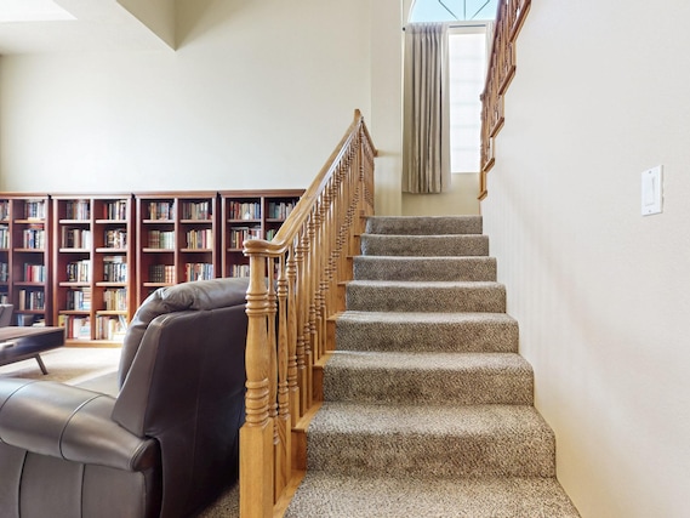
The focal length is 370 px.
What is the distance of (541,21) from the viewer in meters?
1.67

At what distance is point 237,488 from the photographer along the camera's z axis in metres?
1.72

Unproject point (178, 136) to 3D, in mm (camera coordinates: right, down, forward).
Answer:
(-2084, -1540, 4717)

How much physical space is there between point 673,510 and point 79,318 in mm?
5453

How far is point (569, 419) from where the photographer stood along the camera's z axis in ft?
4.54

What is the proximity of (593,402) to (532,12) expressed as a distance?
176 cm

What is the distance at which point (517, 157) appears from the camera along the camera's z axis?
2.05 m

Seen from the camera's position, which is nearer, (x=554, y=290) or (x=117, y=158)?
(x=554, y=290)

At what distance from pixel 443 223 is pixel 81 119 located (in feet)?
15.5

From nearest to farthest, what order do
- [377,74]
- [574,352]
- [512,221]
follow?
[574,352], [512,221], [377,74]

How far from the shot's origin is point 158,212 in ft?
14.7

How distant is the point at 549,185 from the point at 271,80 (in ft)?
13.2

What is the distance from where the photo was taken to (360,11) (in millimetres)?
4494

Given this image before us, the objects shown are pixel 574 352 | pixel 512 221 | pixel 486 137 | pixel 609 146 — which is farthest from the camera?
pixel 486 137

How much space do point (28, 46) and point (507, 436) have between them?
6583mm

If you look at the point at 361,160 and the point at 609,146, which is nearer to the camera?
the point at 609,146

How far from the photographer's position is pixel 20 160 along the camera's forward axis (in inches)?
192

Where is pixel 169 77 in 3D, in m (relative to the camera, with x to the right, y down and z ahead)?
(-2.21, -2.29, 4.73)

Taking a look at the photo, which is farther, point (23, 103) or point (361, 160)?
point (23, 103)

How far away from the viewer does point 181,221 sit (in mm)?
4375

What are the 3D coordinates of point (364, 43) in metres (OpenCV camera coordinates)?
(0.24, -2.61, 4.51)

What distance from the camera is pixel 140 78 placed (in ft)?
15.6

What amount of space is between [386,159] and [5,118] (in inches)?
194
